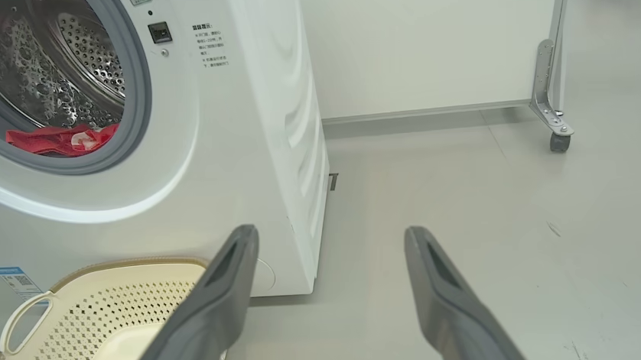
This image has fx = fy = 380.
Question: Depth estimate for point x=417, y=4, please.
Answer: 91.6 cm

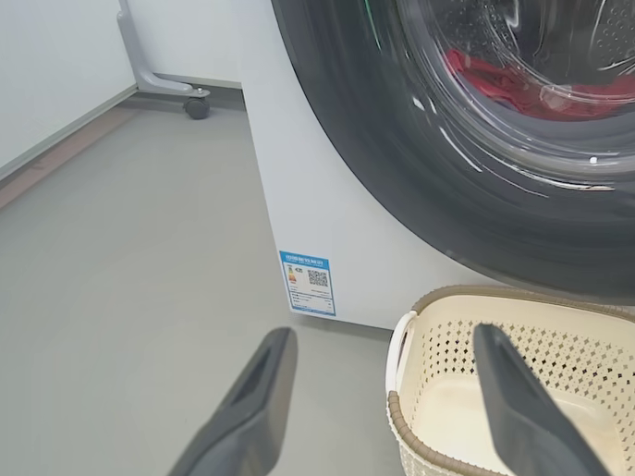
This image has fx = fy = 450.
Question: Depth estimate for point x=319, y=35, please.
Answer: 37.7 cm

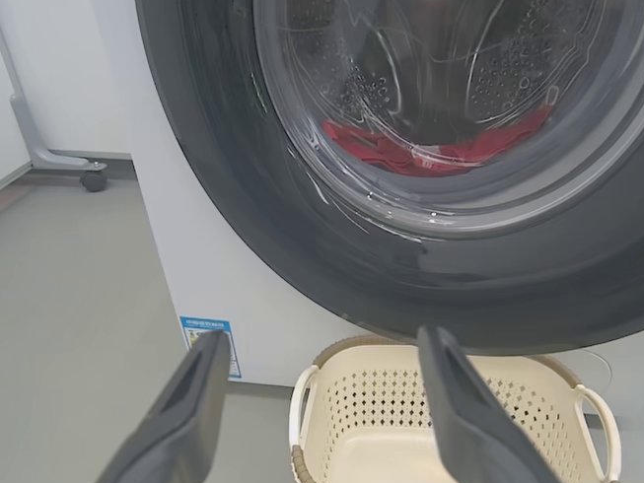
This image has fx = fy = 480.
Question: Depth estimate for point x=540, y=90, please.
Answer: 43.7 cm

